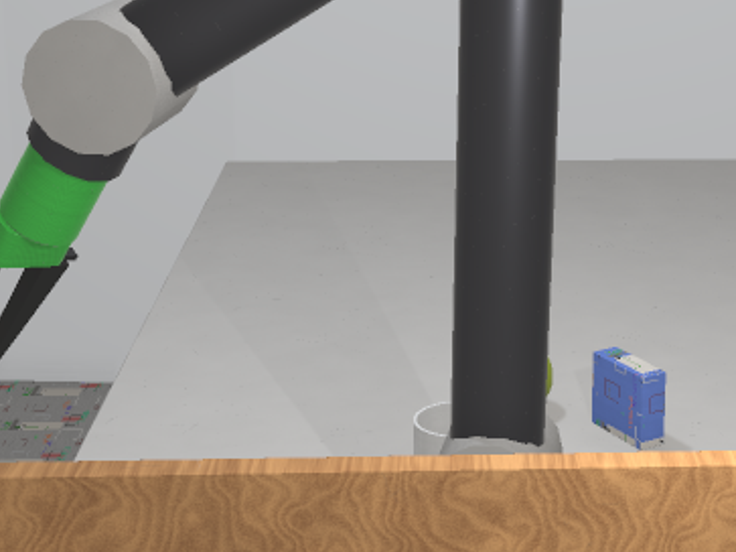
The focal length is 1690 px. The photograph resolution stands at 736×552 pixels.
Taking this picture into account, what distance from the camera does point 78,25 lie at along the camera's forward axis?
1167mm

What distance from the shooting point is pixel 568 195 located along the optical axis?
2.481m

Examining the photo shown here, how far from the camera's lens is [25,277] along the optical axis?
52.75 inches

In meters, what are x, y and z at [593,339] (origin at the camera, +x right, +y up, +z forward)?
(0.253, -0.072, 1.895)

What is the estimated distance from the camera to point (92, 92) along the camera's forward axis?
3.870 feet

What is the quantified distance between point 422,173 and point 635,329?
0.764m

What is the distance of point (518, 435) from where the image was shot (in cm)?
125.9

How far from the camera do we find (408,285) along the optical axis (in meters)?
2.100

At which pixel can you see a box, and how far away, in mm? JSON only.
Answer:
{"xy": [629, 398], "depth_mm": 1601}

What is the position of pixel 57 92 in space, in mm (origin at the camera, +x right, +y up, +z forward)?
(-208, 124, 1185)

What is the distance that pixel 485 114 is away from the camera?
1.185 m

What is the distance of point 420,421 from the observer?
1514mm

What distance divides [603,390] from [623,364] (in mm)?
44
